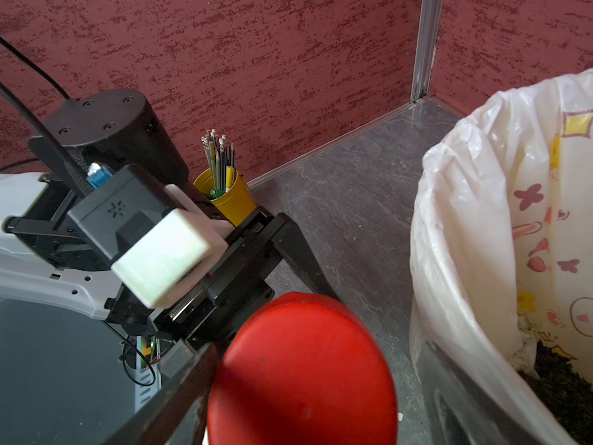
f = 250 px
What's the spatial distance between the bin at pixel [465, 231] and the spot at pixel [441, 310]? The direct distance between the bin at pixel [465, 231] and the spot at pixel [441, 310] works out to 6.7 centimeters.
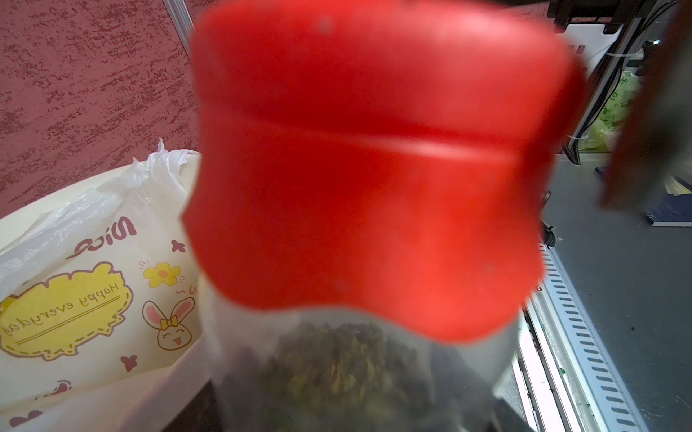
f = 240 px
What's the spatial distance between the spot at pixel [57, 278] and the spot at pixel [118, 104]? The direct distance between the spot at pixel [57, 278] and the spot at pixel [118, 104] works out to 43.7 centimeters.
